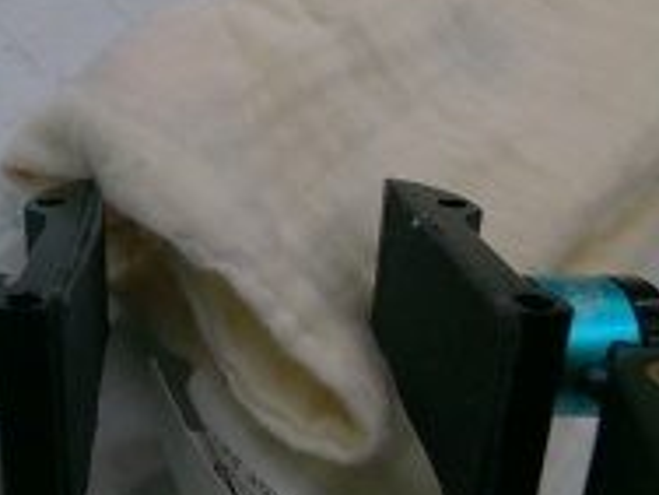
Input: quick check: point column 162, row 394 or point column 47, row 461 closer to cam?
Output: point column 47, row 461
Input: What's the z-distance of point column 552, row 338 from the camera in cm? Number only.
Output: 7.2
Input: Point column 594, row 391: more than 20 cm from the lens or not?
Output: no
